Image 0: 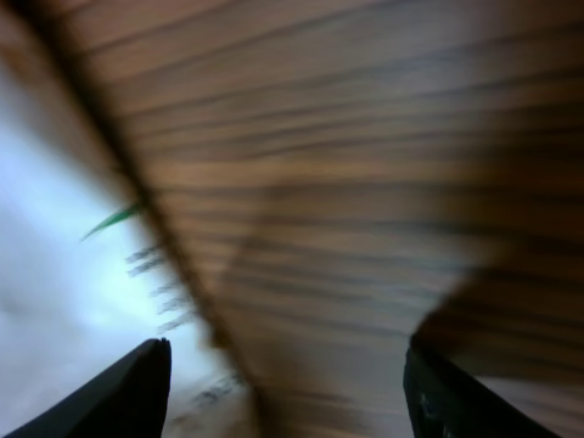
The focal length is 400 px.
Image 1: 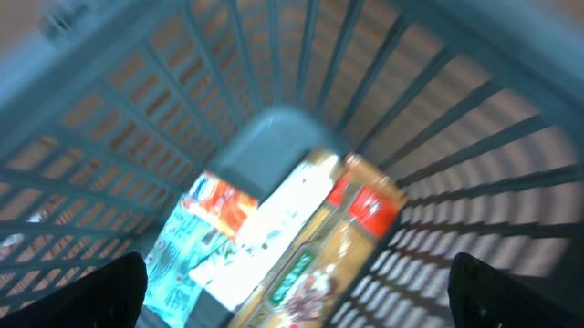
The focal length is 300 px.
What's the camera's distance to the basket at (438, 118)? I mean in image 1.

23.5cm

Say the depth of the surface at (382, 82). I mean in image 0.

7.1cm

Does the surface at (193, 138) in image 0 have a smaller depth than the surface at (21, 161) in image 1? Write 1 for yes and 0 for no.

1

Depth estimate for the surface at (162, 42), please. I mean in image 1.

18.6cm

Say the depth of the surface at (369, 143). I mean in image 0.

7.7cm

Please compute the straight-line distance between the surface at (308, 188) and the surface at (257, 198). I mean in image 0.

1.4cm

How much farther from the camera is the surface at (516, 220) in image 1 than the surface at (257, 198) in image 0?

10.4cm

